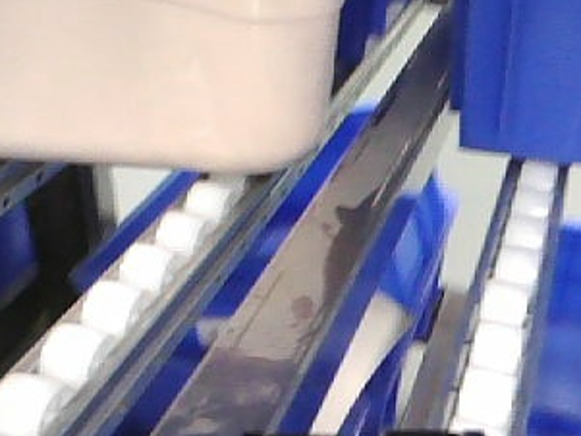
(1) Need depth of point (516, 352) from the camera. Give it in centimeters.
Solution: 41.5
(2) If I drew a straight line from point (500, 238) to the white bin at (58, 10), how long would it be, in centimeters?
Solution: 25.2
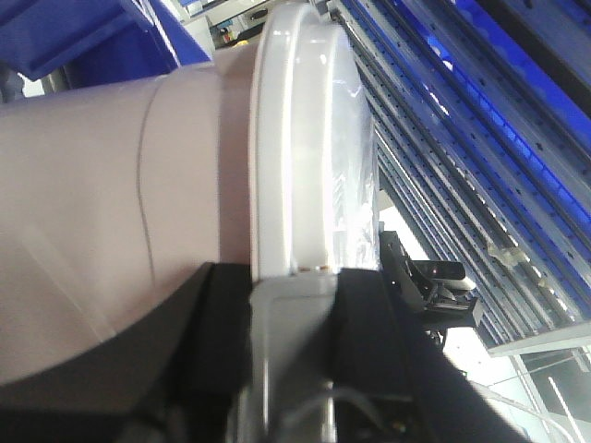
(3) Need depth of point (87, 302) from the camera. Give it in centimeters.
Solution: 14.6
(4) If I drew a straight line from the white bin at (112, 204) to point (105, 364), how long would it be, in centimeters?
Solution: 8.2
